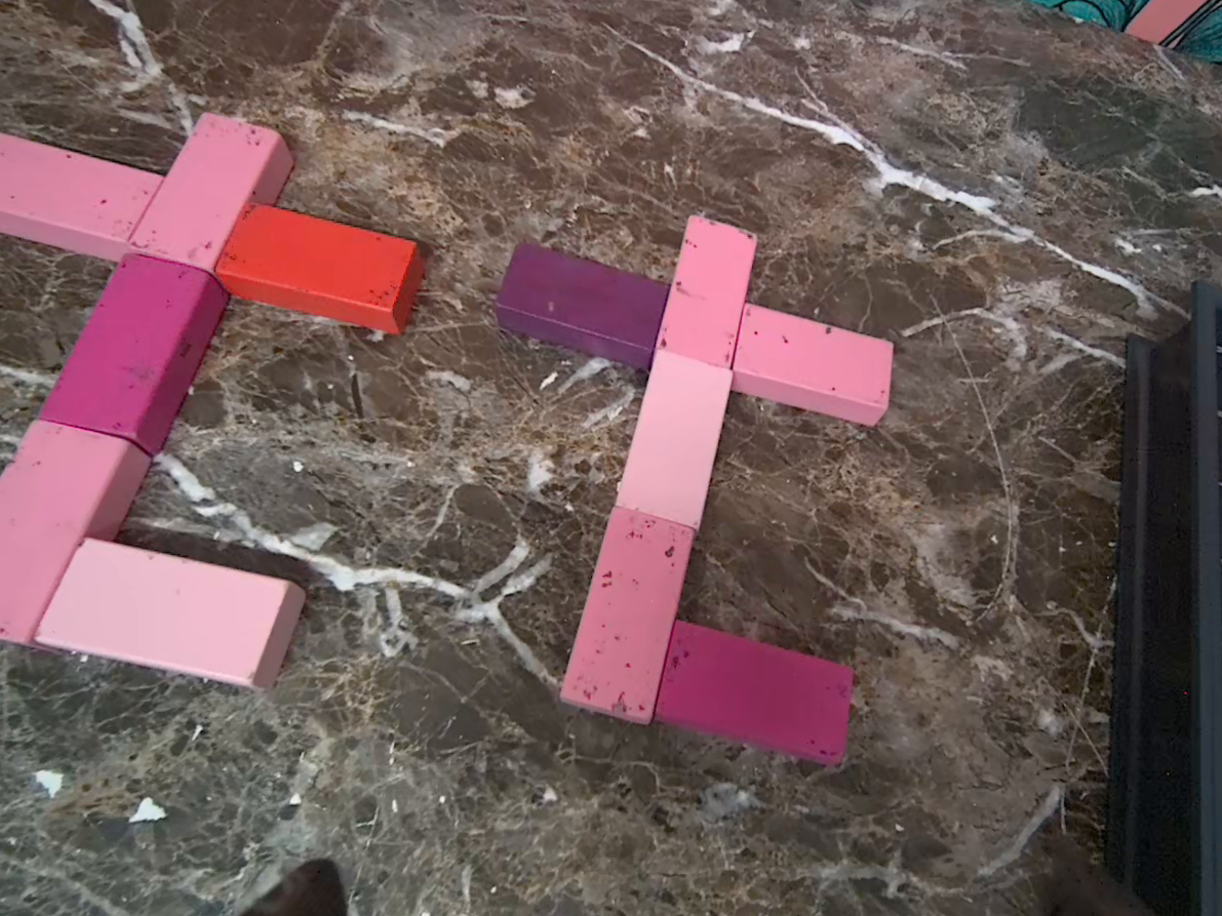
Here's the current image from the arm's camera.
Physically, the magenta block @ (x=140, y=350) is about 5.8 cm in length.
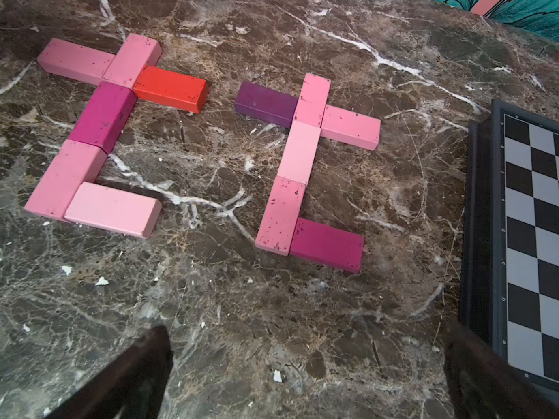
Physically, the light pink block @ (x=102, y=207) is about 6.5 cm in length.
